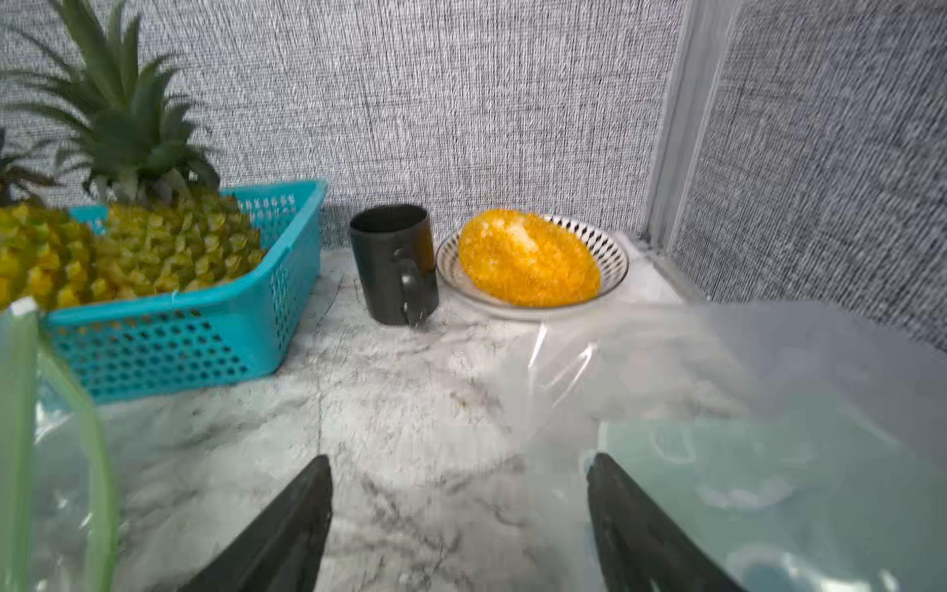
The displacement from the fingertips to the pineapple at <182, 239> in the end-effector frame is 0.20 m left, 0.01 m up and 0.17 m forward.
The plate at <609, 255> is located 0.34 m from the end effector's fingertips.
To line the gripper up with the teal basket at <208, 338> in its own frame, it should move 0.20 m left and 0.06 m down.
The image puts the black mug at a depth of 0.31 m.
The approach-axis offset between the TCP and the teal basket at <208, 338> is 0.15 m.
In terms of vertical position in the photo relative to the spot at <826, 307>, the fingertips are further down.
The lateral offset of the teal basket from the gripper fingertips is 0.20 m left.
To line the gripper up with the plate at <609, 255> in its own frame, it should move 0.17 m right and 0.05 m down.
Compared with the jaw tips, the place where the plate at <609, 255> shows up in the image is higher.
